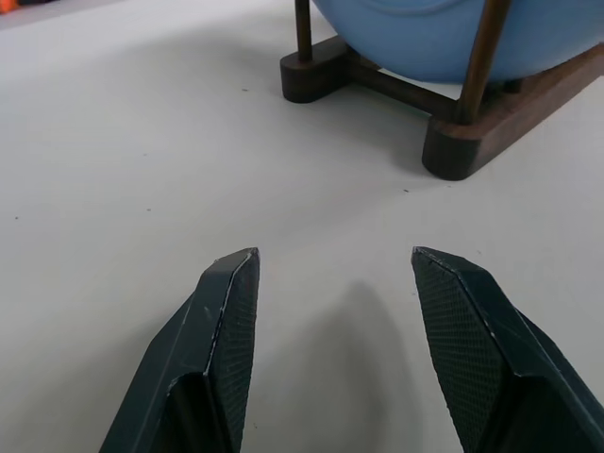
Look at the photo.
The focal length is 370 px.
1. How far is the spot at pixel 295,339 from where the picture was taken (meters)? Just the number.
0.108
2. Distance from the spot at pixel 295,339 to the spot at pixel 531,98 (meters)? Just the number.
0.152
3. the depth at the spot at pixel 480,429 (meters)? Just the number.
0.066
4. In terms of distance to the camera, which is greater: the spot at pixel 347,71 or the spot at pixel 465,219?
spot at pixel 347,71
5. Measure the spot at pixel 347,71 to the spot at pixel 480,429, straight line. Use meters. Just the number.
0.193
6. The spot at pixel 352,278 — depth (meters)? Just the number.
0.123
